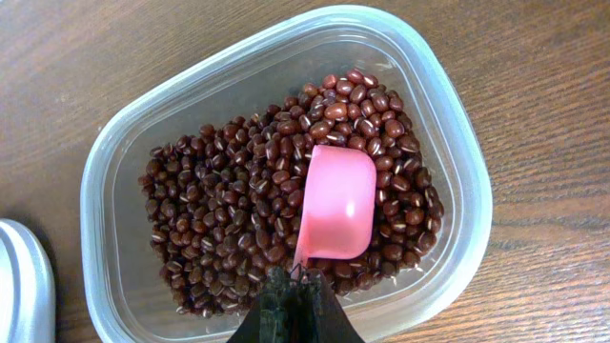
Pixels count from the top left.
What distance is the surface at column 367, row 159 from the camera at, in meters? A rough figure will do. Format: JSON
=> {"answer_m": 0.12}
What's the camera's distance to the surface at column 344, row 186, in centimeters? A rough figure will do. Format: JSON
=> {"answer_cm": 11}
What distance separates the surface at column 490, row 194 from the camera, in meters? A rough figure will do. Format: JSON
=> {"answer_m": 0.09}
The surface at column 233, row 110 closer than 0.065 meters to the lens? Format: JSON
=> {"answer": false}
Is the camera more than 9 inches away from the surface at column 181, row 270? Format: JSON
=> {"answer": false}
